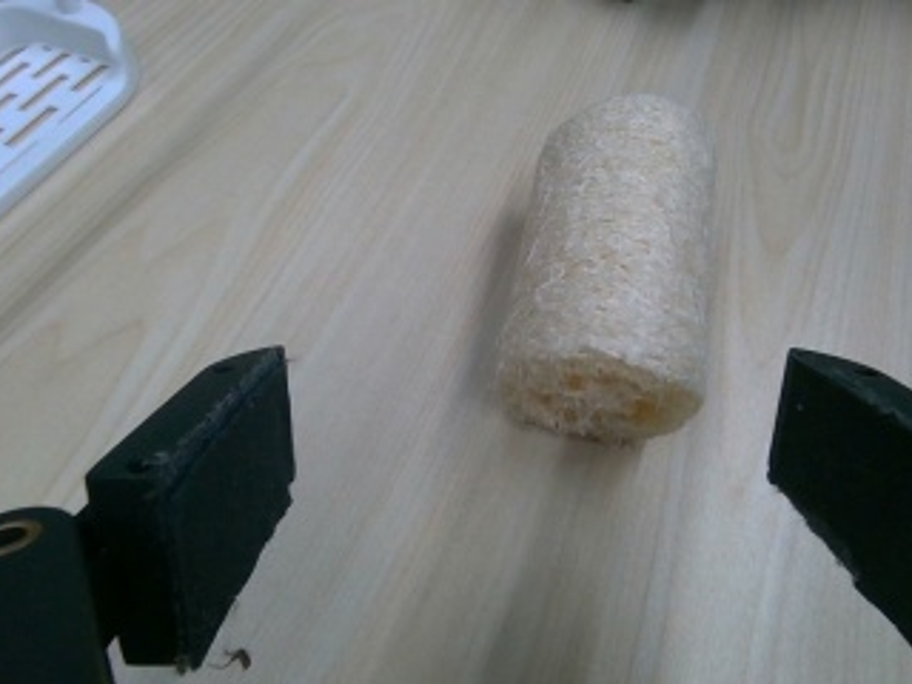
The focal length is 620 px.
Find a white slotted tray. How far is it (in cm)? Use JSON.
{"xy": [1, 92], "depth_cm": 22.2}
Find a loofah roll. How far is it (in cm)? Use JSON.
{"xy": [602, 340], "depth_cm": 12.2}
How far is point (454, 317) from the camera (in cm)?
18.0
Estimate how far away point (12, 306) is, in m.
0.177
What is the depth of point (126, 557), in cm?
6.4
